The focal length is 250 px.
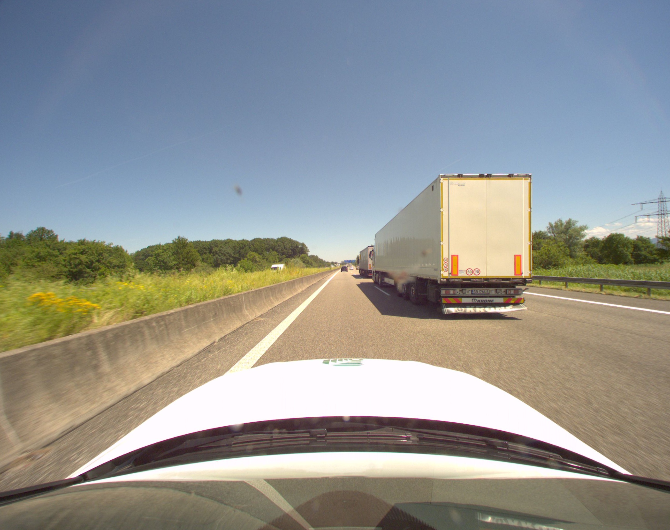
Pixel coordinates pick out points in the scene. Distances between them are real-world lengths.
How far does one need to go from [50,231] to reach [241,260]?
41484 millimetres

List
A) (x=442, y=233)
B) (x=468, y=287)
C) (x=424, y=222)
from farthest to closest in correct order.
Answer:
(x=468, y=287) → (x=424, y=222) → (x=442, y=233)

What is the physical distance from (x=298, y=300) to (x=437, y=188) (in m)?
7.46

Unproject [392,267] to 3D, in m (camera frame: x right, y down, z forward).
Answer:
(2.84, 0.19, 13.43)

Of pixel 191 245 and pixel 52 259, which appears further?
pixel 191 245

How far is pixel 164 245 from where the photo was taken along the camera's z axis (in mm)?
60530

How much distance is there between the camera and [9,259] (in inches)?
1402

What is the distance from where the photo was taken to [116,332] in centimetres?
314

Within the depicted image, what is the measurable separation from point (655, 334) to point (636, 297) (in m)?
8.28

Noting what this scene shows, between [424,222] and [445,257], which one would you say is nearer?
[445,257]

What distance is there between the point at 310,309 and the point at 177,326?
200 inches

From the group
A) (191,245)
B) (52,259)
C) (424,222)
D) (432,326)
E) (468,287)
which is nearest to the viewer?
(432,326)

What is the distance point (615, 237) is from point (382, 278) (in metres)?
84.0

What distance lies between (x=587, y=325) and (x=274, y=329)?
7.63 m

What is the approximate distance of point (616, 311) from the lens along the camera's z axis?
7.92 metres

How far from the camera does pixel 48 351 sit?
2.42m

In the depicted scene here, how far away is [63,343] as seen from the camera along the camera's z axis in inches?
101

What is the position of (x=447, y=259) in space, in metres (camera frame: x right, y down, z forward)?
(2.78, -0.10, 6.48)

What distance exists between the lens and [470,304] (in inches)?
236

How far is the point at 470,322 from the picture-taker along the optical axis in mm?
6333

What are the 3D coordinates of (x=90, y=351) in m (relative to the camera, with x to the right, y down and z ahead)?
(-2.79, 0.97, 2.80)

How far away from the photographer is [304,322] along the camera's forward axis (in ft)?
22.8

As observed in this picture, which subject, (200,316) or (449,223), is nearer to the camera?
(200,316)
